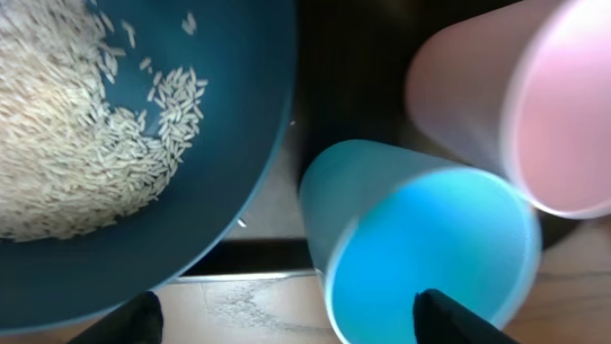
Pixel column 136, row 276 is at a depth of 0.138 m.
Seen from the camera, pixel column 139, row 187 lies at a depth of 0.164 m.
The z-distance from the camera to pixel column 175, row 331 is 0.204 m.
